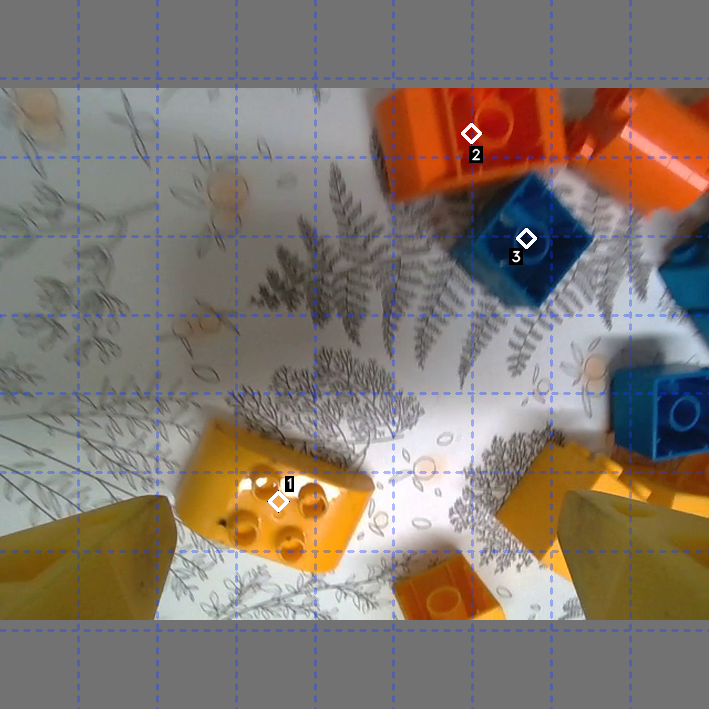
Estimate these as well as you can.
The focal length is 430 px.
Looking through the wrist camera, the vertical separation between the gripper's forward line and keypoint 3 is 44 mm up.
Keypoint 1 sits 53 mm from the gripper's fingertips.
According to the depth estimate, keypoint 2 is 135 mm from the camera.
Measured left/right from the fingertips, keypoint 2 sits 34 mm to the right.
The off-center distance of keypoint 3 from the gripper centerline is 54 mm to the right.
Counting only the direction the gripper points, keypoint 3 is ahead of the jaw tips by 77 mm.
